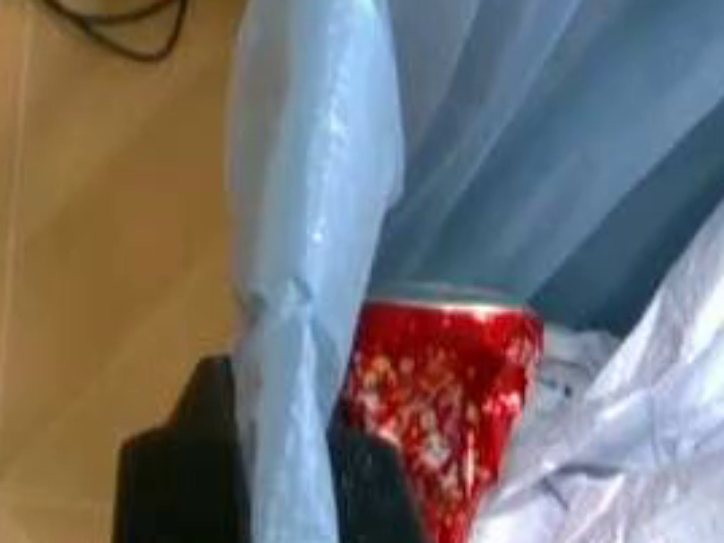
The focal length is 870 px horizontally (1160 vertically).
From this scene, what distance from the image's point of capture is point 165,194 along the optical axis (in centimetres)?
89.8

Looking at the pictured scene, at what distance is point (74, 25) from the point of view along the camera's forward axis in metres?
0.933

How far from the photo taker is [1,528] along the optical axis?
73.5 centimetres

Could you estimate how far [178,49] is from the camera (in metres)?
0.962

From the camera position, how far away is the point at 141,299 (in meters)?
0.851

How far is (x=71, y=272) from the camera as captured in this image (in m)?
0.837

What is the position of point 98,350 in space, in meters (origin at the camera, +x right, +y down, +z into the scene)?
(-0.252, 0.055, 0.820)

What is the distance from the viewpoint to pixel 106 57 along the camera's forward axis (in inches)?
36.68

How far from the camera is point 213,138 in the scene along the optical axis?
3.065 ft

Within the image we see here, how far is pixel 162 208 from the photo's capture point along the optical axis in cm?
89.2
